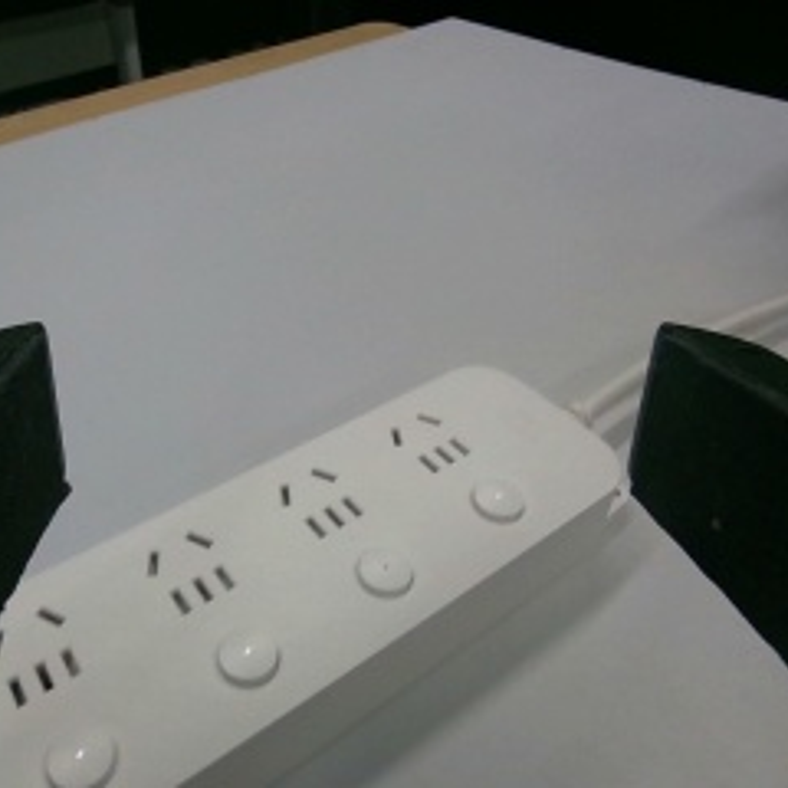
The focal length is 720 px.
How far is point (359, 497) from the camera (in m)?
0.208
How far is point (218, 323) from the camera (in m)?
0.327
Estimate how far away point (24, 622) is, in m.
0.177
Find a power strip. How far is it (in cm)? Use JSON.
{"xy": [198, 648], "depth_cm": 17.2}
